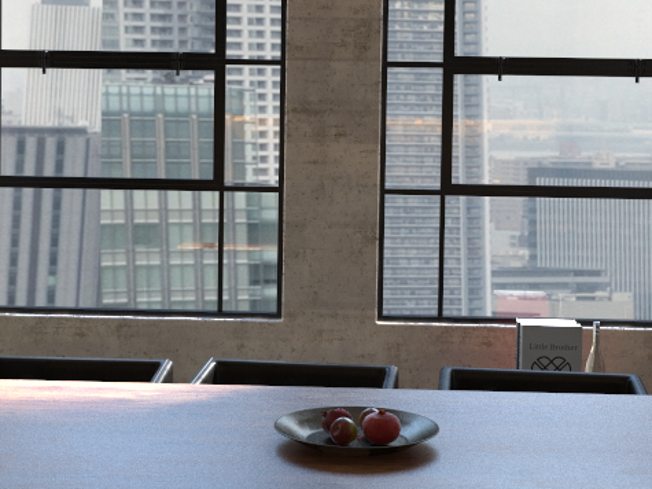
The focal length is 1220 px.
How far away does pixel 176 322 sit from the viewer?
6017 millimetres

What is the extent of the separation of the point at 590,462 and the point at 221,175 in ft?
10.7

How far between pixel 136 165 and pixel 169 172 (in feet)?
0.55

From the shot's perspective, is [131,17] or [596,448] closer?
[596,448]

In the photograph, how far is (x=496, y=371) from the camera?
14.2 feet

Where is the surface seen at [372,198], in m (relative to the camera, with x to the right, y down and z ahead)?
(0.23, -0.23, 5.93)

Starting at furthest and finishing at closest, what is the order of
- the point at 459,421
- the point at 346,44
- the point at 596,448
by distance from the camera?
the point at 346,44 > the point at 459,421 > the point at 596,448

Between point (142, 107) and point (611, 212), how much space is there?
236 centimetres

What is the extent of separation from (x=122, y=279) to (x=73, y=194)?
49 centimetres

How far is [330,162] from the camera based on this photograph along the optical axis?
5.91 m

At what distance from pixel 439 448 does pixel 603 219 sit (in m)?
3.03

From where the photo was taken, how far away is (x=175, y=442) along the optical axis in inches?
127

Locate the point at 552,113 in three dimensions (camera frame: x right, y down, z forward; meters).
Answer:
(1.11, -0.64, 5.93)

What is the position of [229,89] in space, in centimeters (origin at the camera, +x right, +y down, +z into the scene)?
(-47, -76, 596)

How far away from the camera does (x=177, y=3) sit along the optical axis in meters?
5.93

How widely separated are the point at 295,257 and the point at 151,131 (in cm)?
95

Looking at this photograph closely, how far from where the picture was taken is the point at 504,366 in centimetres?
599

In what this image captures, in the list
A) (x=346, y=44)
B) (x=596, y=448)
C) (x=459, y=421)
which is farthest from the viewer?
(x=346, y=44)

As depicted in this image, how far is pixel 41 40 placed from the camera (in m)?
5.97

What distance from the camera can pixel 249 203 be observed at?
602 cm

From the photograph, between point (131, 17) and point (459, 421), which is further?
point (131, 17)

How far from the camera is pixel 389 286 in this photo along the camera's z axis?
238 inches

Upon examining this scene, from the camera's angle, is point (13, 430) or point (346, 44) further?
point (346, 44)
